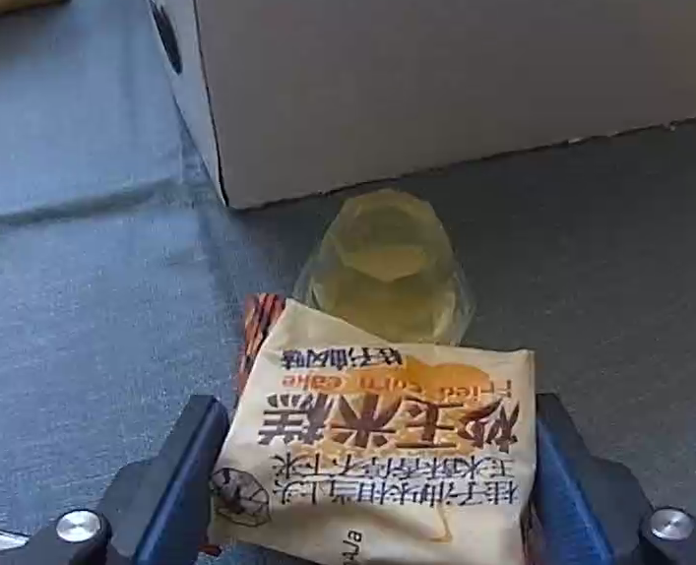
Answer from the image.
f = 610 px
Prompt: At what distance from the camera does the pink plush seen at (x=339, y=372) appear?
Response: I can't tell, because I don't see any pink plush.

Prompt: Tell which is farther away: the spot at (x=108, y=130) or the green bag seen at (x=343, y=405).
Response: I don't see any green bag in this image.

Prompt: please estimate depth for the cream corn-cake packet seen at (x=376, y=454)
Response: 105 mm

